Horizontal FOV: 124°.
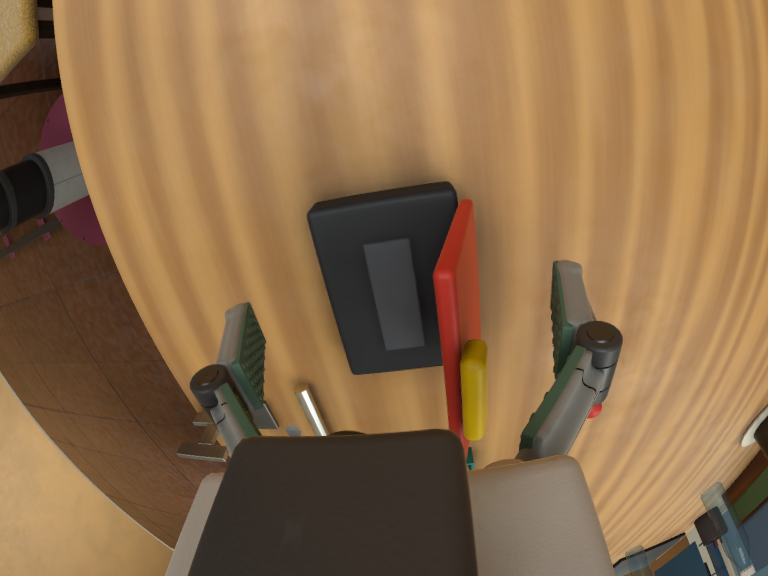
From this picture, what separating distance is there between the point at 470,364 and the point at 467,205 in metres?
0.088

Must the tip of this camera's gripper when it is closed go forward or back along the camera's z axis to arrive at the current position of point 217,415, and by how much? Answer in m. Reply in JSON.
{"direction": "back", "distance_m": 0.053}

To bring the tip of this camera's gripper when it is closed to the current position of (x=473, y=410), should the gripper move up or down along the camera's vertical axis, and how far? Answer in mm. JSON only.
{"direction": "down", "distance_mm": 43}

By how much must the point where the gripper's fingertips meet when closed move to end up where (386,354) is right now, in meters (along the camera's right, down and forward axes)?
(-0.005, 0.040, 0.092)

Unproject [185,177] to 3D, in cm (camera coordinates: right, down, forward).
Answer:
(-14.1, -7.9, 21.6)

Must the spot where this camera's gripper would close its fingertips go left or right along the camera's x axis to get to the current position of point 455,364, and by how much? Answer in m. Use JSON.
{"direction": "right", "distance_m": 0.021}

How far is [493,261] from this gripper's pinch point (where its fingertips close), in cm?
11.0

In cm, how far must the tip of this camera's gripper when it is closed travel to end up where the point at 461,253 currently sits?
3.9

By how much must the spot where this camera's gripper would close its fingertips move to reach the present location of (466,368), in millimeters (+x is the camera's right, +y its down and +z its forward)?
(23, 23, -31)

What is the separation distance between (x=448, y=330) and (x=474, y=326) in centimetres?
6.2

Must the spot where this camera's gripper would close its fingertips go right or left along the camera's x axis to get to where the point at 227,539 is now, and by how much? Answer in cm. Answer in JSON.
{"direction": "left", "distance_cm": 2.5}

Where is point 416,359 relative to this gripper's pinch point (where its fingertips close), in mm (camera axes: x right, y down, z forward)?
(16, 44, 93)

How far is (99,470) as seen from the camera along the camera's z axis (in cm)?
214.8

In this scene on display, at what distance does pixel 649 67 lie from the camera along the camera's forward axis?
0.161 m

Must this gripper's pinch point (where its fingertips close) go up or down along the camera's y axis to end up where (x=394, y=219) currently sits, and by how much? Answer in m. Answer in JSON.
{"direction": "up", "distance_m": 0.047}

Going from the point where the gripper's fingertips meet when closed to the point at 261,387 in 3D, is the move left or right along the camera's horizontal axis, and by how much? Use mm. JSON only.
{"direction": "left", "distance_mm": 58}

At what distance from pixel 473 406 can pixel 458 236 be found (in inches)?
2.74

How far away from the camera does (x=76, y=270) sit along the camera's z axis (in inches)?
44.98

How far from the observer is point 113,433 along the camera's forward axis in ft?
5.733

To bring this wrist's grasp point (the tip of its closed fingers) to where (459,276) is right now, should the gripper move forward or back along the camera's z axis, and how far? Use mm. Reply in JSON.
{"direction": "back", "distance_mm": 31}
